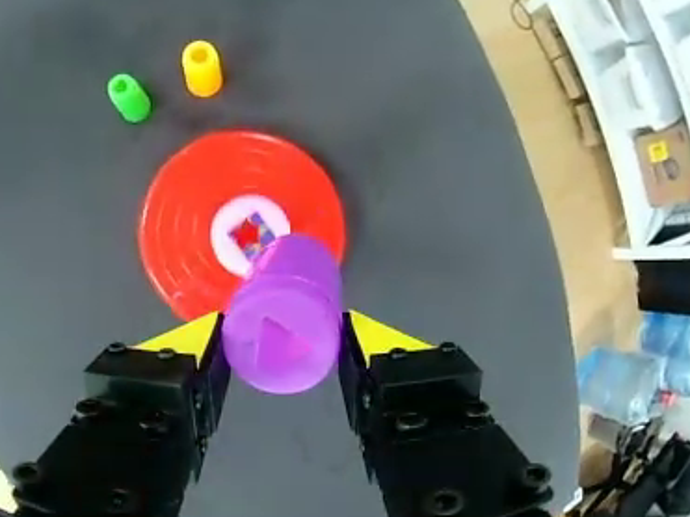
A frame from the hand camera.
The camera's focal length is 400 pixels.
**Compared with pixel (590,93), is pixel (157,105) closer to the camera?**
Yes.

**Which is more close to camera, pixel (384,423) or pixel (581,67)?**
Pixel (384,423).

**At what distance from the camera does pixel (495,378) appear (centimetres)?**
39.1 centimetres.

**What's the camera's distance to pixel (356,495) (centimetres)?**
35.9 centimetres.

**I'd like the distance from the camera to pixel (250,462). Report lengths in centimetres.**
33.2 centimetres.

